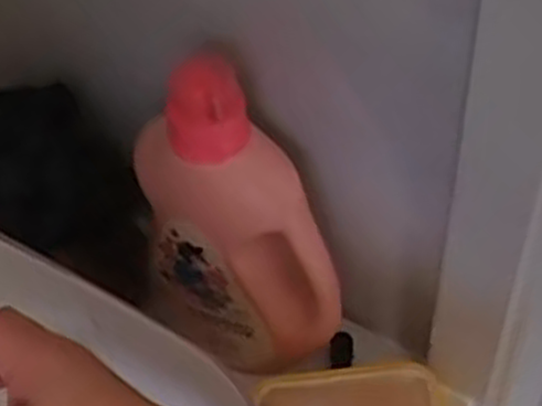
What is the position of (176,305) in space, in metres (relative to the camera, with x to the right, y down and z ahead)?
(-0.065, 0.070, 0.612)

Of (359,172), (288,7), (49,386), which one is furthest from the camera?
(359,172)

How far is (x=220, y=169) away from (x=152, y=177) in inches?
1.80

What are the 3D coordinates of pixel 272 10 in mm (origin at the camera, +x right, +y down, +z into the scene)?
(1, -115, 520)

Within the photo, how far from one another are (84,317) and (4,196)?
0.394ft

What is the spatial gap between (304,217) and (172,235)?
0.085 meters

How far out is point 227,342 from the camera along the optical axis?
611 millimetres

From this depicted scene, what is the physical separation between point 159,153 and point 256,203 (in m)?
0.064

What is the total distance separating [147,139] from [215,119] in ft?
0.176

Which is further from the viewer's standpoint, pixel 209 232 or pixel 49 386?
pixel 209 232

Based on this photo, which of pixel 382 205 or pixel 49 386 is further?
pixel 382 205

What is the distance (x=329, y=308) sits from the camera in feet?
1.882

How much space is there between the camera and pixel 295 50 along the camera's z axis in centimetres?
52.6

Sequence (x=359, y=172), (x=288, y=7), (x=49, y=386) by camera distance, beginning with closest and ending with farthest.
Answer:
(x=49, y=386) → (x=288, y=7) → (x=359, y=172)

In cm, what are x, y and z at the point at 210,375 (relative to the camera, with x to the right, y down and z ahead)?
(-3.3, 9.5, 48.4)

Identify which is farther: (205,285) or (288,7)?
(205,285)

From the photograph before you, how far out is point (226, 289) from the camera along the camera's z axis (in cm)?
56.7

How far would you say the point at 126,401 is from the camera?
40.5 cm

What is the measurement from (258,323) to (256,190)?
0.348 ft

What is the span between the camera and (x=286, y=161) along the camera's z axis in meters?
0.521

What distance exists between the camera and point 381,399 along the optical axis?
0.570 m

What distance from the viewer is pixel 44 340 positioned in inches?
16.02

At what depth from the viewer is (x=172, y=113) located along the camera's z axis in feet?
1.627
